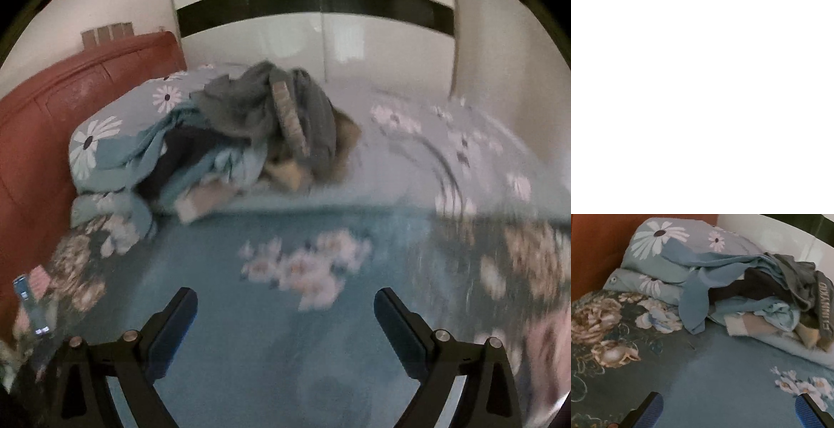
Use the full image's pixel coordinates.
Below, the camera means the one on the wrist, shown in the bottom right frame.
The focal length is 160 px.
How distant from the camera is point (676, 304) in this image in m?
0.535

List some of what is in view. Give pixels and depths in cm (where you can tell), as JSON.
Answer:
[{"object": "blue floral bedspread", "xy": [725, 371], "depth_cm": 34.4}, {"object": "white wall", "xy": [803, 223], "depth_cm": 133.2}, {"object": "daisy-print pillow", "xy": [662, 243], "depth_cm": 51.4}, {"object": "red-brown headboard", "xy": [595, 223]}]

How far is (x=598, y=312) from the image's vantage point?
1.425 feet

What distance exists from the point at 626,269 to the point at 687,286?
0.296 metres

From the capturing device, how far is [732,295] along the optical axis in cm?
45.9

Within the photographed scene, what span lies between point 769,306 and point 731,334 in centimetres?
13.9

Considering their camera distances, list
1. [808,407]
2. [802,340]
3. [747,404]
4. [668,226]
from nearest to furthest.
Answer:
[808,407], [747,404], [802,340], [668,226]

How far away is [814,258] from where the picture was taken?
1265mm

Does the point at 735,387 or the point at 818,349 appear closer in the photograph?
the point at 735,387

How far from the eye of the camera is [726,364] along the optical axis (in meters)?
0.361

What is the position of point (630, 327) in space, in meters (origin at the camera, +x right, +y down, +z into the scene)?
(-0.200, 0.013, 0.412)

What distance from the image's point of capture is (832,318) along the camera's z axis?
384 millimetres

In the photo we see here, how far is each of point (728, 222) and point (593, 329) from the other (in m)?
1.621

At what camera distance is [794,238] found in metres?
1.279

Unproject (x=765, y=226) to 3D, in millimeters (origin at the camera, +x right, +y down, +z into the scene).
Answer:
(582, -996, 1345)

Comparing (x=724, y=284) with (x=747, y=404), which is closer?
(x=747, y=404)

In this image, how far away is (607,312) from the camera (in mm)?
444

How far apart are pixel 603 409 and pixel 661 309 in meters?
0.355
